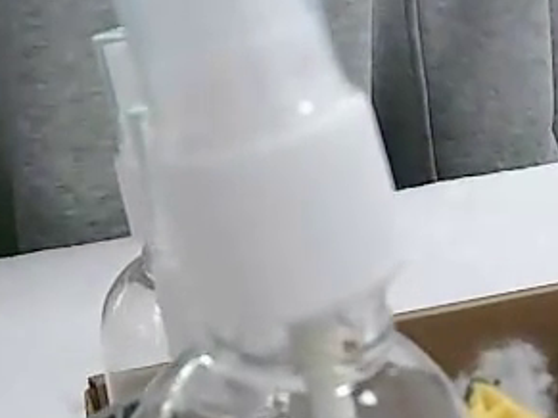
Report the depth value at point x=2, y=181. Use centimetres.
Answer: Somewhere near 41.1 centimetres.
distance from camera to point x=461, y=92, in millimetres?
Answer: Somewhere near 450 millimetres.
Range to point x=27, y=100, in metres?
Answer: The camera is 0.389 metres from point x=27, y=100.
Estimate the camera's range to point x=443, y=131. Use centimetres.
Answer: 45.9 centimetres or so.
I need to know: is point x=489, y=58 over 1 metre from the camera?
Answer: Nope
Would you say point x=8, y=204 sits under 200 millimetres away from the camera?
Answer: Nope
